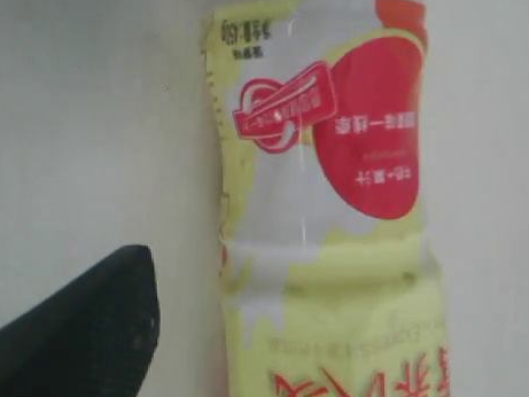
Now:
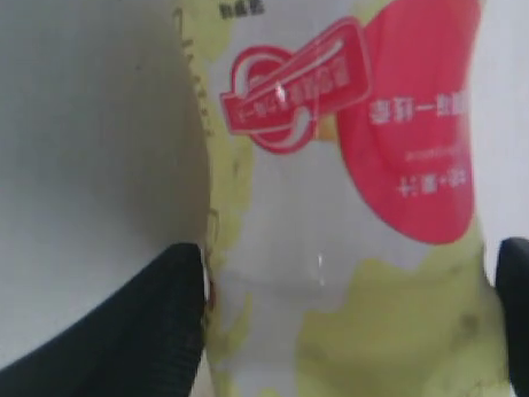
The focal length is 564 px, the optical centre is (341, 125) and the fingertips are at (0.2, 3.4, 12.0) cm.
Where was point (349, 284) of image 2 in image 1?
[321, 245]
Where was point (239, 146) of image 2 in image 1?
[245, 147]
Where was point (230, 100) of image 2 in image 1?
[239, 115]
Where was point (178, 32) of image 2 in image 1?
[203, 66]
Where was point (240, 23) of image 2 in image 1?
[247, 63]
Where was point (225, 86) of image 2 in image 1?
[236, 105]
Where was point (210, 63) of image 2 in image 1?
[225, 89]
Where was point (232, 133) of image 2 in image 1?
[240, 138]
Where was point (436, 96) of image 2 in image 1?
[385, 115]
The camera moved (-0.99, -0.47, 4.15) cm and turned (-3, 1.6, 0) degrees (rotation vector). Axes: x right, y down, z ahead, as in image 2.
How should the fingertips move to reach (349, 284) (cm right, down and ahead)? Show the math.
Same point in image 1: (321, 245)
Lens distortion: small
Without the rotation = (321, 245) rotated by (3, -1.6, 0) degrees = (305, 215)
Disparity in y = 215 − 284 = -69 px
Pixels from centre = 215 − 125 = 90 px
Depth = (focal length × move down − pixels from centre × move ahead) ÷ disparity = (564 × (-0.47) − 90 × 4.15) ÷ (-69) = (-265.08 − 373.5) ÷ (-69) = -638.58 ÷ (-69) = 9.3 cm
Right of the camera = (x − centre x) × depth ÷ focal length = (349 − 341) × 9.3 ÷ 564 = 0.1 cm
Down from the camera = (y − centre y) × depth ÷ focal length = (284 − 125) × 9.3 ÷ 564 = 2.6 cm
Offset = (right, down, depth) − fingertips = (0.1, 2.6, 9.3) − (0.2, 3.4, 12.0) = (-0.1, -0.8, -2.7) cm
If I closed now, would that point be between the fingertips? maybe
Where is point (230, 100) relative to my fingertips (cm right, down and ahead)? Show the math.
Same point in image 1: (239, 115)
Lens distortion: small, but the shift is too small to rely on once the turn is undone
Estimated depth ≈ 10.2 cm
Right of the camera = (x − centre x) × depth ÷ focal length = (230 − 341) × 10.2 ÷ 564 = -2.0 cm
Down from the camera = (y − centre y) × depth ÷ focal length = (100 − 125) × 10.2 ÷ 564 = -0.5 cm
Offset = (right, down, depth) − fingertips = (-2.0, -0.5, 10.2) − (0.2, 3.4, 12.0) = (-2.2, -3.9, -1.8) cm
If I closed now, would that point be between the fingertips? no
